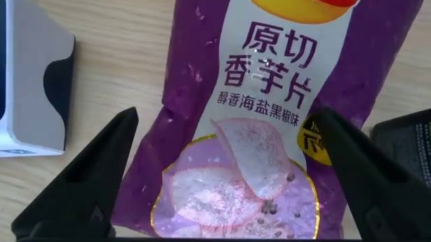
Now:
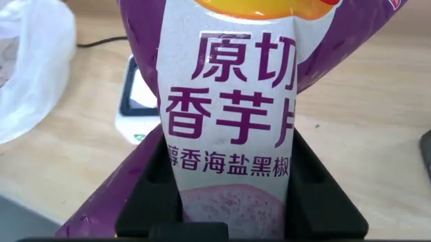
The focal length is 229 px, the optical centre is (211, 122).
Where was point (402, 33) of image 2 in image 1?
out of view
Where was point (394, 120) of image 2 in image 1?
hidden
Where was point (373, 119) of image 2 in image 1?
hidden
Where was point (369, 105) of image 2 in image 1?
hidden
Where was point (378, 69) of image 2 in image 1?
hidden
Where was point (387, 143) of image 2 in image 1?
hidden
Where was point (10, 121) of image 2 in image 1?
out of view
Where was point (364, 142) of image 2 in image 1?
hidden
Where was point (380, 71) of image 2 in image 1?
hidden
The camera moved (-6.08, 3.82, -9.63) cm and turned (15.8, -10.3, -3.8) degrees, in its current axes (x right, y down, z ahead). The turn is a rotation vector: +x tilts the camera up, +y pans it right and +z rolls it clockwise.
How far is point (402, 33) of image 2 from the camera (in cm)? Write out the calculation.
In image 1: out of view, so can't triangulate
Depth by eye ≈ 32.5 cm
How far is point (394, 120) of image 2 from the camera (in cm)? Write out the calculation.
In image 1: hidden, so can't triangulate
Depth by eye ≈ 26.9 cm
